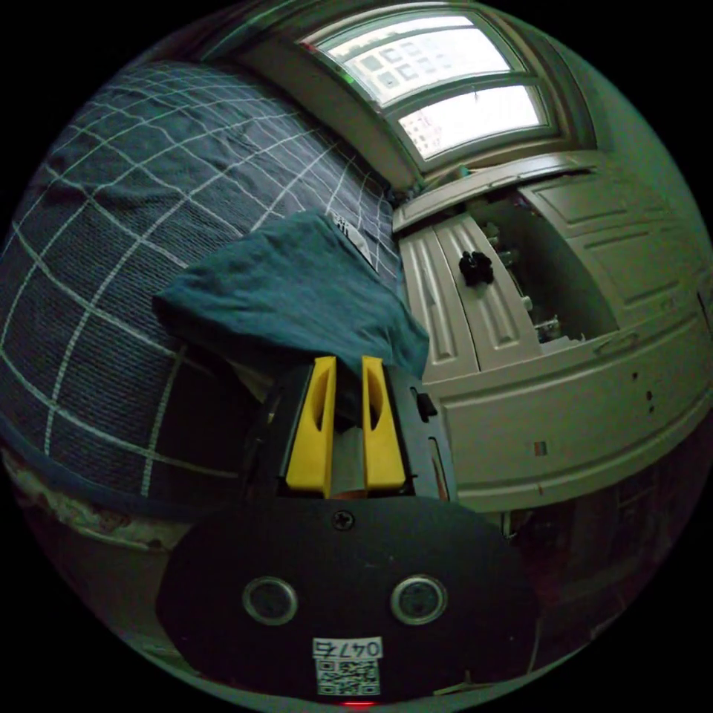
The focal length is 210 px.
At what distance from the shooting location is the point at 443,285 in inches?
38.60

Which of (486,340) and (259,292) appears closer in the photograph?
(259,292)

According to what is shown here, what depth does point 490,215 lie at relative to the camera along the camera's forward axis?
1.04m

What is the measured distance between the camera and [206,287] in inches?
7.46

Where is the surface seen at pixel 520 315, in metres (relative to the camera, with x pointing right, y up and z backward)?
(0.679, 0.198, -0.716)

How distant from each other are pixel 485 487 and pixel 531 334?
0.61 m

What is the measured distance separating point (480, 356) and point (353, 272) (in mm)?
668

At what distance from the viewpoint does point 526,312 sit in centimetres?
70.3

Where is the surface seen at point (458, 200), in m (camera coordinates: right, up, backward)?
(0.664, 1.075, -1.056)

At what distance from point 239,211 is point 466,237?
1159 mm

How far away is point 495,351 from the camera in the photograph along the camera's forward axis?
0.74 m

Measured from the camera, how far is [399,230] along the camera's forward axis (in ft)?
4.23

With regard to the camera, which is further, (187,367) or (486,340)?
(486,340)

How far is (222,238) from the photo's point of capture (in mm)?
380

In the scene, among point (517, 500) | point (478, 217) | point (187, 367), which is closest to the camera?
point (187, 367)

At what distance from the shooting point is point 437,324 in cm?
92.9

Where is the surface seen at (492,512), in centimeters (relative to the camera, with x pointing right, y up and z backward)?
(48.0, -53.5, -54.5)

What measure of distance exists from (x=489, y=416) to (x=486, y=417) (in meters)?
0.01

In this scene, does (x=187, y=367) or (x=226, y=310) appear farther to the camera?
(x=187, y=367)

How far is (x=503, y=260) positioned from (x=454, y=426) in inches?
36.40

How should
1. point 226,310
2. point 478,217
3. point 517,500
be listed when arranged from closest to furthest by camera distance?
point 226,310
point 517,500
point 478,217

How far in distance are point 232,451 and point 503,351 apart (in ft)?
3.03

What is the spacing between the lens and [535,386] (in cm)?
59.6
